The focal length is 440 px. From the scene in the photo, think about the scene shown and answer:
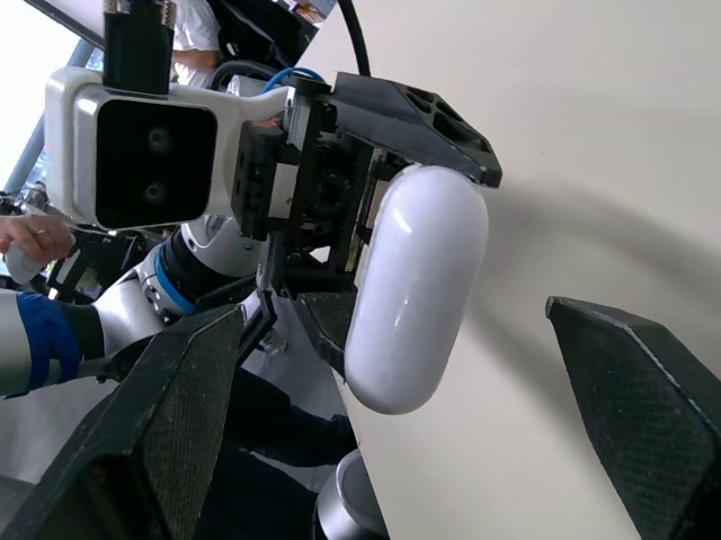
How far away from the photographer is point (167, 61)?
0.467 feet

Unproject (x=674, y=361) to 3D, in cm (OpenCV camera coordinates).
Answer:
(4.7, 1.3, 6.5)

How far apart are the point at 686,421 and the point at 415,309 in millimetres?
43

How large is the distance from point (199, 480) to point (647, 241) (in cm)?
19.4

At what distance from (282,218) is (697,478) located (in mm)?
131

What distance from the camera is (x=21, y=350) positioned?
27.6 centimetres

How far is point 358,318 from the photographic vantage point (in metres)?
0.09

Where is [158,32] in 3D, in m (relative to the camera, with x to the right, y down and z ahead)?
(-0.066, -0.077, 0.137)

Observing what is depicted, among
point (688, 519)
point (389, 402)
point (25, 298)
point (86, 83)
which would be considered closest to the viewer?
point (688, 519)

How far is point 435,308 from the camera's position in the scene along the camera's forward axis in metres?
0.08

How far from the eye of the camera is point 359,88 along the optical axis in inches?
4.90

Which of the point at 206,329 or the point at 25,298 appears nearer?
the point at 206,329

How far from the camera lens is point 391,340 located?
0.270 ft

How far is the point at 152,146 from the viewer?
13.7 cm

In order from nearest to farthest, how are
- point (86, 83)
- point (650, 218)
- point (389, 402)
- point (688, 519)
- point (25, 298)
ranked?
1. point (688, 519)
2. point (389, 402)
3. point (86, 83)
4. point (650, 218)
5. point (25, 298)

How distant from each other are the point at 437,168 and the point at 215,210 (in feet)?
0.34

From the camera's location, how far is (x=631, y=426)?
7.2 cm

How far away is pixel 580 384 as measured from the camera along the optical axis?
0.290ft

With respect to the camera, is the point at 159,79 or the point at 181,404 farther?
the point at 159,79

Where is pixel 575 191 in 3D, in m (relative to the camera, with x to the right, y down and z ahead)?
(0.108, -0.042, 0.222)

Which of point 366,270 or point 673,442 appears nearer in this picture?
point 673,442

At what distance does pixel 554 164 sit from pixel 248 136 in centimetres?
17.0

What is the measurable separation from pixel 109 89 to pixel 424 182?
0.353 feet
